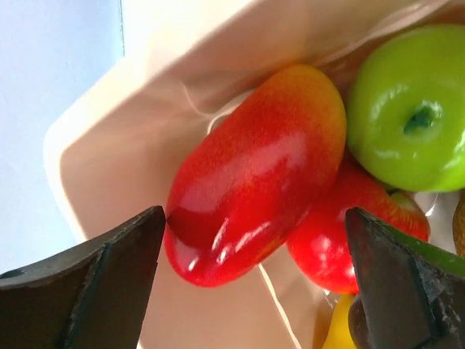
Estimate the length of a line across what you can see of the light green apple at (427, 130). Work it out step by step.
Physical size: about 6.8 cm
Opposite edges: (427, 25), (427, 190)
Apparent size = 190 - 25 = 165 px
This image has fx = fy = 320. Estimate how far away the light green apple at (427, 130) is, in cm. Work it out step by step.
Depth = focal length * physical size / apparent size = 320 * 6.8 / 165 = 13.2 cm
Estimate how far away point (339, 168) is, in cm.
14.7
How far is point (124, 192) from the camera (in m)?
0.175
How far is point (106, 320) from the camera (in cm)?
9.4
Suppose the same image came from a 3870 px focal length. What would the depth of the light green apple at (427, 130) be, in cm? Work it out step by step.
Depth = focal length * physical size / apparent size = 3870 * 6.8 / 165 = 159.5 cm
